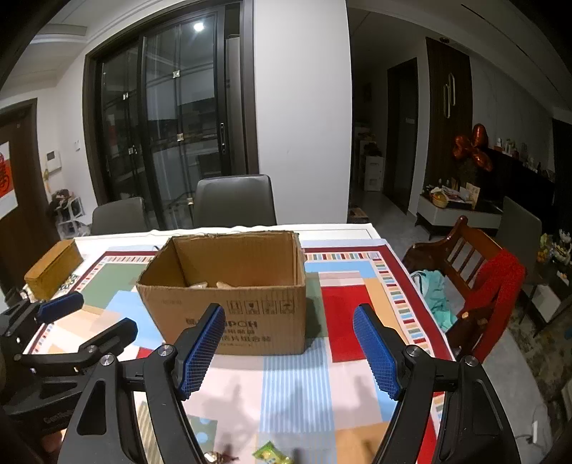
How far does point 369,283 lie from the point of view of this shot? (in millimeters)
467
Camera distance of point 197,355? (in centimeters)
7.7
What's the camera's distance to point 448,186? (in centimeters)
197.8
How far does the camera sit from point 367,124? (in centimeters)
333.3
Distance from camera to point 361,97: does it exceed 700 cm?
no
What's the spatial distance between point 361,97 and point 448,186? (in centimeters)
232.5
